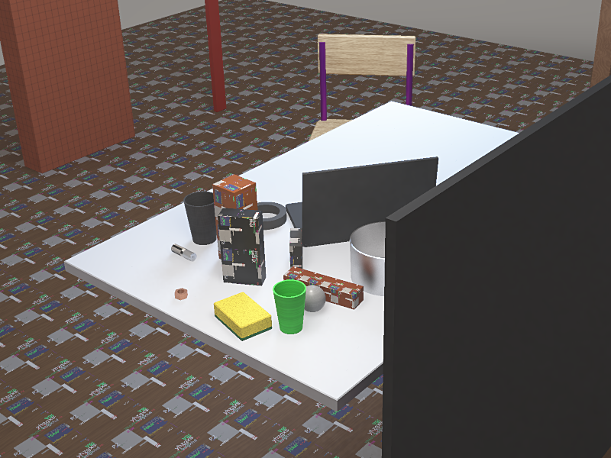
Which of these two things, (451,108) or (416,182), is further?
(451,108)

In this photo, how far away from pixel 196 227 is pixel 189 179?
98.42 inches

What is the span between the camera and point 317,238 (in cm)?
210.0

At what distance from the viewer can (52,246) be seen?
3.976m

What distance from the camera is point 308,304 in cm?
183.3

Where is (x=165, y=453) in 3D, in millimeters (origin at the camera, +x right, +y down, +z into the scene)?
(-440, 706, 2777)

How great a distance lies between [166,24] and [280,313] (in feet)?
19.130

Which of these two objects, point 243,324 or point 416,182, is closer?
point 243,324

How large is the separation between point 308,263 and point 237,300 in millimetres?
253

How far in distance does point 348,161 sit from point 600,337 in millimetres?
837

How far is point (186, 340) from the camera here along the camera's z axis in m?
3.313

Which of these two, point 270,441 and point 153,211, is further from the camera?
point 153,211

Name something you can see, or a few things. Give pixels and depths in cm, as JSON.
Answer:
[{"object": "cup", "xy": [201, 217], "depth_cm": 208.7}, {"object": "box", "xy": [330, 287], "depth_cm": 187.9}]

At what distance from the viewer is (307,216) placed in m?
2.056

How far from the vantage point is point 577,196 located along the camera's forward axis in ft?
6.203

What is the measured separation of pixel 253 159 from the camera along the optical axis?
15.619ft

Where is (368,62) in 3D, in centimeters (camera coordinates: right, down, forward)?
(27.3, -72.0, 383.1)

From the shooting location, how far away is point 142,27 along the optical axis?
7.161 metres
